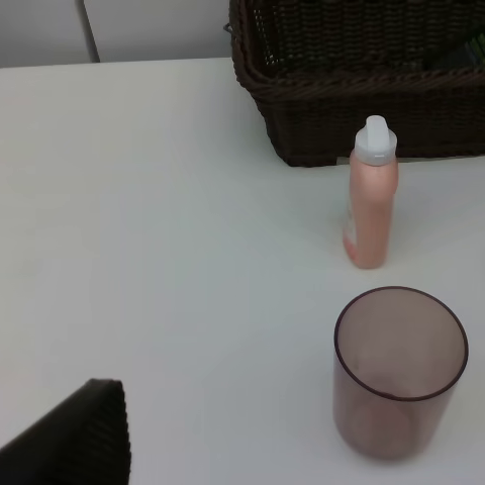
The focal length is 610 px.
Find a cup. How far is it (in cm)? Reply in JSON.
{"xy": [400, 343], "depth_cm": 37.0}
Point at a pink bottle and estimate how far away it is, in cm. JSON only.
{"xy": [373, 162], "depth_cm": 40.7}
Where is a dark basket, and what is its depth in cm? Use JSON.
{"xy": [321, 65], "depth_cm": 62.4}
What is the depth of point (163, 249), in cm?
48.2
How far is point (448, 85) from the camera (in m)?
0.466
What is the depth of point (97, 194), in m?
0.521
